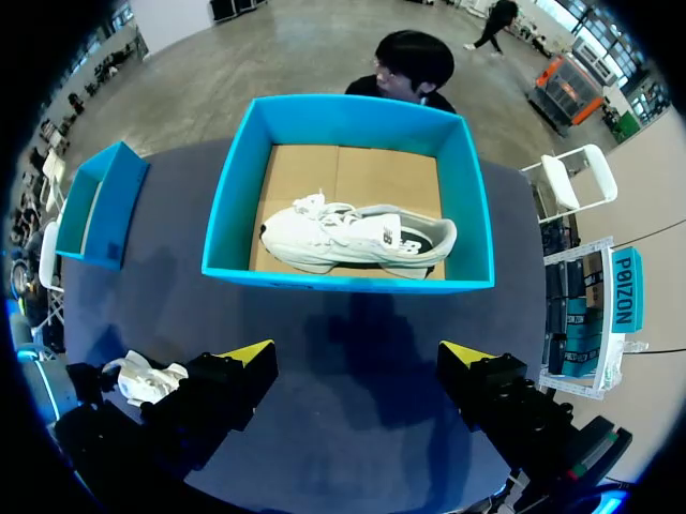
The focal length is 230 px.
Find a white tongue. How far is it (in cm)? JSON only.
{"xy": [382, 227], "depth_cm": 29.2}
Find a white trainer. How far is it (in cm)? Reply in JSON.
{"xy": [315, 236], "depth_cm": 29.9}
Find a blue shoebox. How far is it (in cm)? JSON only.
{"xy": [341, 120], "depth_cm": 34.7}
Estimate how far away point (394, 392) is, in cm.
35.3
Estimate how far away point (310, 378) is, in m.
0.34
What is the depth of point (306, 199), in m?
0.31
